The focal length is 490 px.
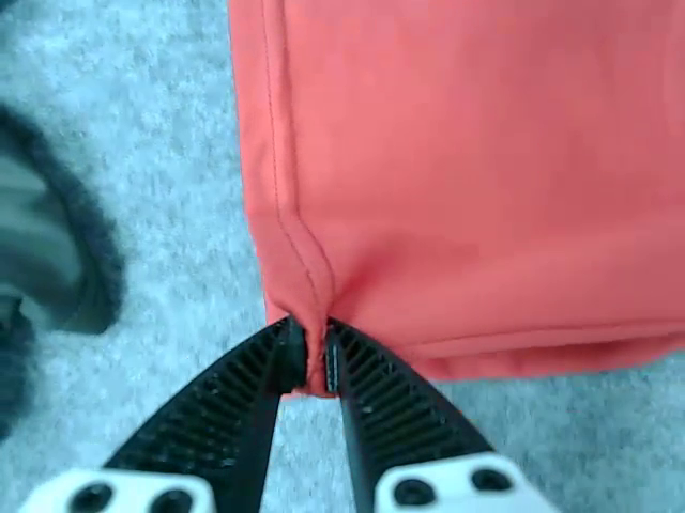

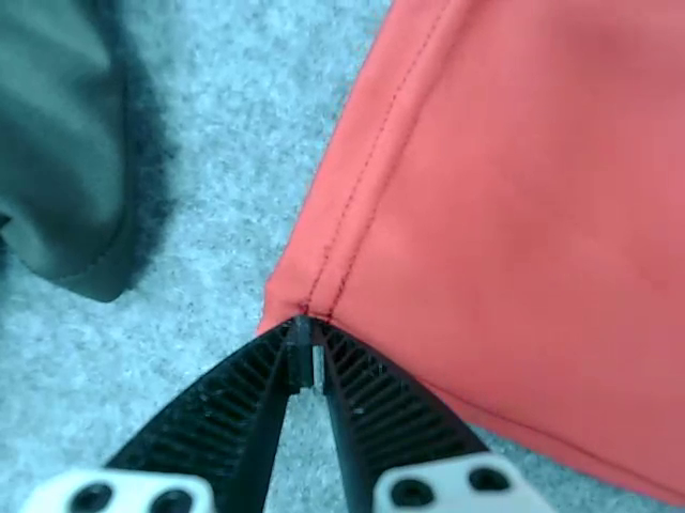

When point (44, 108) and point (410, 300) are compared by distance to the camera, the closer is point (44, 108).
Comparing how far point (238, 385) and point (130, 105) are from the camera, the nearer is point (238, 385).
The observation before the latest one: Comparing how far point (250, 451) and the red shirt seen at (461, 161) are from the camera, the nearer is point (250, 451).
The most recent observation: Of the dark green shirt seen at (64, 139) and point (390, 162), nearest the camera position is the dark green shirt seen at (64, 139).
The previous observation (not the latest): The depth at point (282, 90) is 16 cm.
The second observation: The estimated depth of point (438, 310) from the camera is 13 cm.
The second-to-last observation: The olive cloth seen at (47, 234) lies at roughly 16 cm from the camera.
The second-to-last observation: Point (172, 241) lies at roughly 18 cm from the camera.
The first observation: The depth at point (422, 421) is 9 cm.
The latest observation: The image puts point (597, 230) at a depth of 13 cm.
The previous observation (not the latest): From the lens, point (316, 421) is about 18 cm away.
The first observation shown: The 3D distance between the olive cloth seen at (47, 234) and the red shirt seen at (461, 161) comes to 13 cm.
